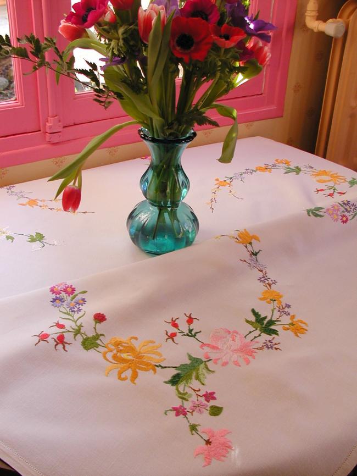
Operator: What's the camera's distance to the vase rim, in centimetres? Roughly is fine. Format: JSON
Robot: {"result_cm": 146}
Operator: What's the camera's distance to the green leaf seen at (89, 151), in centimetres? Roughly is fine. Format: JSON
Robot: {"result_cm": 141}
Operator: What's the camera's distance to the teal glass vase, in centimetres? Roughly is fine. Format: JSON
Robot: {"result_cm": 153}
Operator: size check: the teal glass vase or the green leaf seen at (89, 151), which wins? Format: JSON
Robot: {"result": "teal glass vase"}
